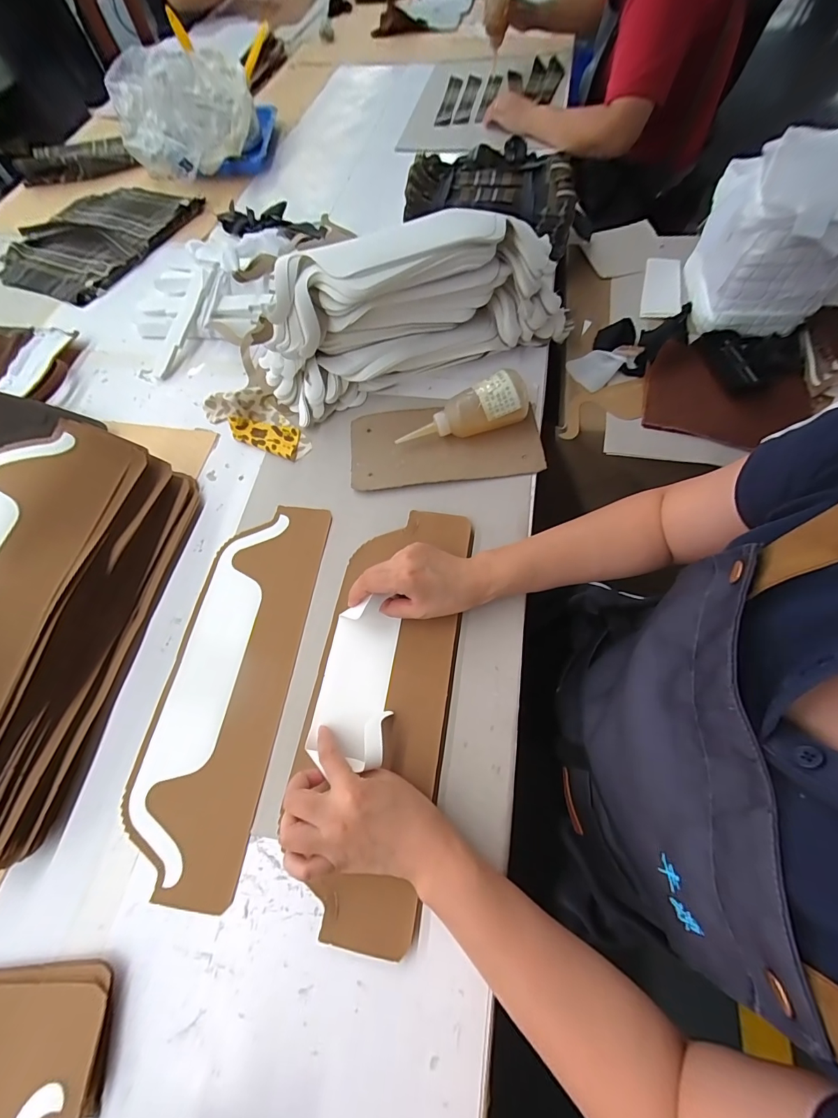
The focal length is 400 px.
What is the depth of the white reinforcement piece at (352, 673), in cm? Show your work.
Edges: (383, 598), (349, 765)
True span ≈ 17.3 cm
Apparent span = √((383 - 349)² + (765 - 598)²) = 170 px
Depth = focal length × true span / apparent span = 400 × 17.3 / 170 = 40.7 cm
